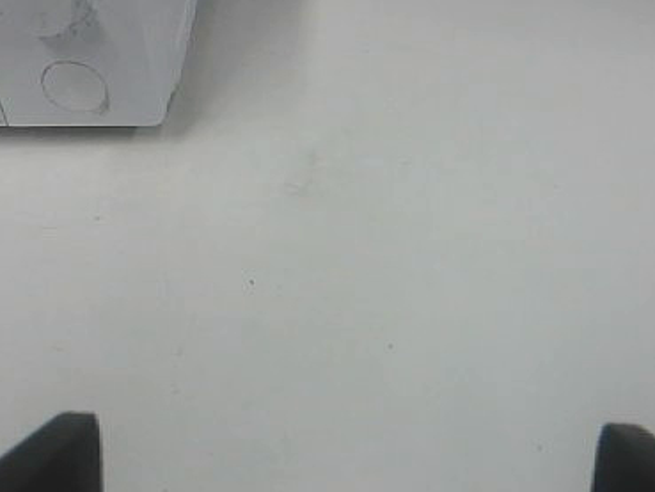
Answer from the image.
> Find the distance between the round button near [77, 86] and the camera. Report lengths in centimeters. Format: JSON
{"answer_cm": 49.8}
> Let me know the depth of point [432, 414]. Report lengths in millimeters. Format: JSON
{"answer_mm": 390}
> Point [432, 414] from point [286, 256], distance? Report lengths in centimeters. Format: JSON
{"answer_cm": 11.8}
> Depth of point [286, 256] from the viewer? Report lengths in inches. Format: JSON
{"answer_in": 18.1}
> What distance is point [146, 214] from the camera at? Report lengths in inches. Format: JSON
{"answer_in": 19.1}
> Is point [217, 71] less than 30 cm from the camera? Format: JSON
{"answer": false}
